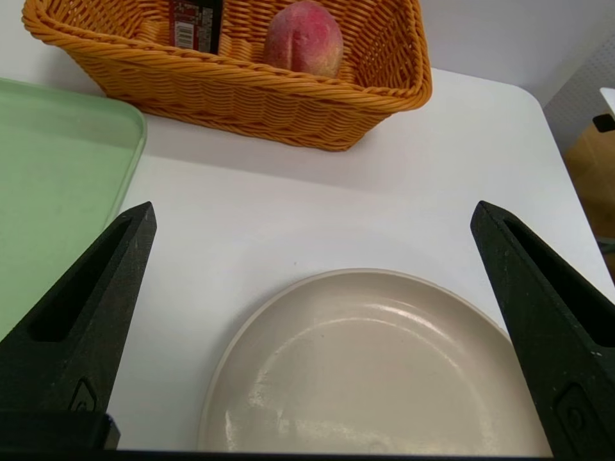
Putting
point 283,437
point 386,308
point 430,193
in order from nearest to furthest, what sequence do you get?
point 283,437
point 386,308
point 430,193

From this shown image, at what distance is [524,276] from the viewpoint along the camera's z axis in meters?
0.102

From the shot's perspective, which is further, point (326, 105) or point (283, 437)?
point (326, 105)

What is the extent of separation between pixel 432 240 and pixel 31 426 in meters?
0.329

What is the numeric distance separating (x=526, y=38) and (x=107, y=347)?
20.89 inches

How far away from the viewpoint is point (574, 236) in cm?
39.4

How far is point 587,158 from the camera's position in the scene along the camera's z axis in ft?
5.594

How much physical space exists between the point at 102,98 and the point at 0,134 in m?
0.084

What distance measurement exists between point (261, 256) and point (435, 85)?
315 mm

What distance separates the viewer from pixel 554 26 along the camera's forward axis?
1.516 feet

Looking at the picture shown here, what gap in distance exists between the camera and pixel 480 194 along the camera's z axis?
1.309 ft

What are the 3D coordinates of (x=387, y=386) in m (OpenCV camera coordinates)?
(0.050, 0.097, 0.263)

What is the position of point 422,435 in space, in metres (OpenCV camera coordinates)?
(0.068, 0.122, 0.251)

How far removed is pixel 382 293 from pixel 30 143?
0.293m

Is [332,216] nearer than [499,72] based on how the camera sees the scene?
Yes

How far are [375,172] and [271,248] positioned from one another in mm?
132

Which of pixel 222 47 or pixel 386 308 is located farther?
pixel 222 47

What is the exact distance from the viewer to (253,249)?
0.308 m

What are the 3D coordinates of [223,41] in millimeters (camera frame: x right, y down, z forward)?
(-86, -192, 422)

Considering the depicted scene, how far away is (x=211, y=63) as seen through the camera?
28.0 centimetres

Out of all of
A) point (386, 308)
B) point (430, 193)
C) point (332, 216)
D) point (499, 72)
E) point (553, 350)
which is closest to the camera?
point (553, 350)

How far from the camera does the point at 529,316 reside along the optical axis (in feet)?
0.328

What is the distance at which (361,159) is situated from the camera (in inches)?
15.41
